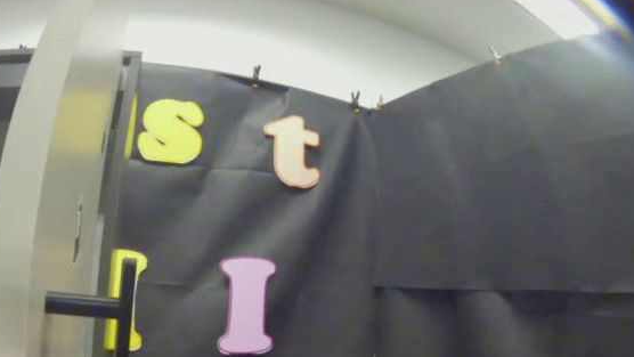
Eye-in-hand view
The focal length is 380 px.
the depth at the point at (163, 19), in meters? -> That's 1.159 meters.
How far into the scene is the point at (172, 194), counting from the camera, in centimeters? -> Approximately 89.5 centimeters.
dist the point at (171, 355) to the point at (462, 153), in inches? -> I get 39.2 inches.
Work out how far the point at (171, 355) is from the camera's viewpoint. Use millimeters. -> Depth: 758 millimeters.
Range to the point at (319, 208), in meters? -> About 1.050 meters.
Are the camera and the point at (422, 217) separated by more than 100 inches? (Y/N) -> N.
